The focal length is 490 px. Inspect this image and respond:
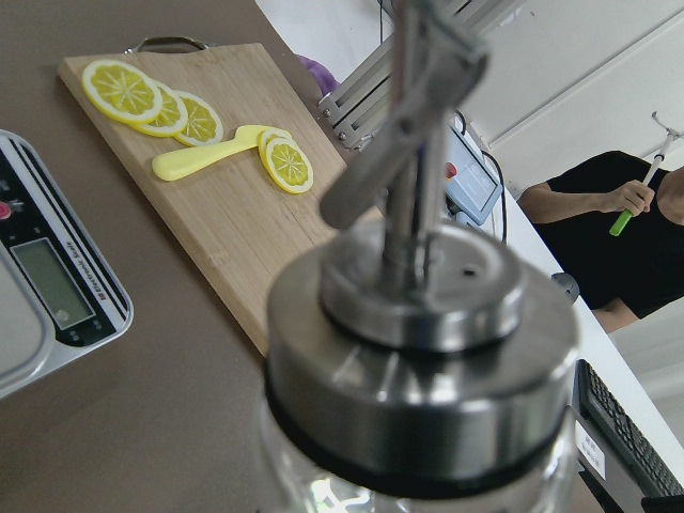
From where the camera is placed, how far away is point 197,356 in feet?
1.124

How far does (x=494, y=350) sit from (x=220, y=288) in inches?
10.07

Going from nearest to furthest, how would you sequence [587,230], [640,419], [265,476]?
1. [265,476]
2. [640,419]
3. [587,230]

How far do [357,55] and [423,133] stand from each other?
3.084ft

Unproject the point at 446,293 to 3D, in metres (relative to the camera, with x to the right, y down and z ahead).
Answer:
(0.033, 0.012, 0.157)

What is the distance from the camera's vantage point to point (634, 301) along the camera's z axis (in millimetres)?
1398

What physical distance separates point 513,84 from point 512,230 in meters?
1.415

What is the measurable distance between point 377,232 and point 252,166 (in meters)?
0.285

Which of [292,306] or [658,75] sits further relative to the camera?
[658,75]

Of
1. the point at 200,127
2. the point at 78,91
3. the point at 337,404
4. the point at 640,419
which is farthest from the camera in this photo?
the point at 640,419

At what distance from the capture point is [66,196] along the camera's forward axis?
0.330 metres

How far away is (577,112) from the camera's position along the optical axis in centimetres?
219.0

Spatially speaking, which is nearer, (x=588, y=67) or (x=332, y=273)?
(x=332, y=273)

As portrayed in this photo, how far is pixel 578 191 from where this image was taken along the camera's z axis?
1425 mm

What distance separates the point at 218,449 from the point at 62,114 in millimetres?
261

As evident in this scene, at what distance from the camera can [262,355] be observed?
1.243ft

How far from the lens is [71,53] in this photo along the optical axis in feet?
1.270

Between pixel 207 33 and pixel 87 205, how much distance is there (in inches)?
10.57

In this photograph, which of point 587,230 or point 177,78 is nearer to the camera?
point 177,78

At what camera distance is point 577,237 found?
140.8cm

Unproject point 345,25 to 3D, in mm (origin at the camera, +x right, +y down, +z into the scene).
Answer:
(5, -482, 1036)

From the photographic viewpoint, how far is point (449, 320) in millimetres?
150

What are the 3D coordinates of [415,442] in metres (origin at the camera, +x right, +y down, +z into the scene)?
(0.021, 0.055, 0.143)
